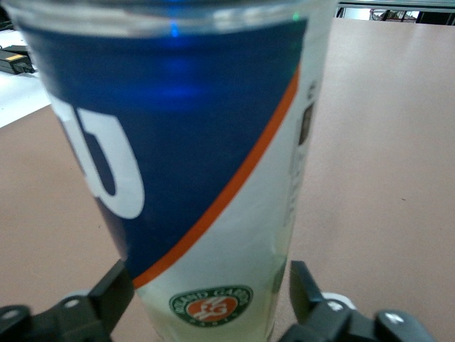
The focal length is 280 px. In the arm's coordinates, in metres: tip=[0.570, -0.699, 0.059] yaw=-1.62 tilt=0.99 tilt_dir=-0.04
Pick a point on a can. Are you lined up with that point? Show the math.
Can: at (213, 178)
Spot straight below the gripper: (217, 325)
Error right in the picture ≈ 0.007 m
Error up in the picture ≈ -0.023 m (measured parallel to the ground, though from here the point appears above the landing spot)
Picture right, in the arm's axes = (cos(yaw), sin(yaw)) = (cos(-1.62), sin(-1.62)) = (-0.049, -0.999)
Picture up, in the arm's axes = (-sin(yaw), cos(yaw)) = (0.999, -0.049)
Move = error right * picture right + error up * picture up = 0.007 * (-0.049, -0.999) + (-0.023) * (0.999, -0.049) = (-0.023, -0.006) m
Goal = tip + move = (0.570, -0.699) + (-0.023, -0.006) = (0.547, -0.705) m
Distance to move = sqrt((-0.023)^2 + (-0.006)^2) = 0.024 m
Lined up (within 0.02 m)? 0.024 >= 0.02, so no
